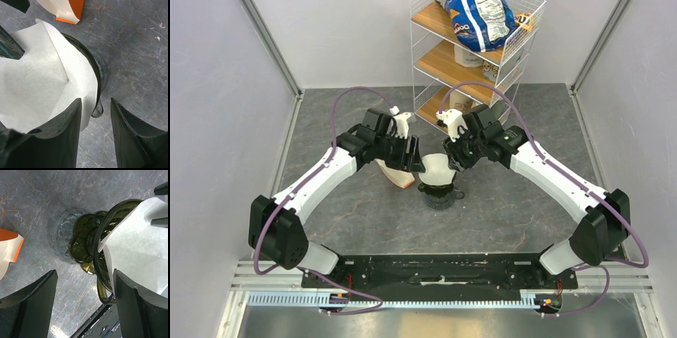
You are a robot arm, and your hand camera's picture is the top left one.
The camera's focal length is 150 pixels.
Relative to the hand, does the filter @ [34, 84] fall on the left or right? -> left
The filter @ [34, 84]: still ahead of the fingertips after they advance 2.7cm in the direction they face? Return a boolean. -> false
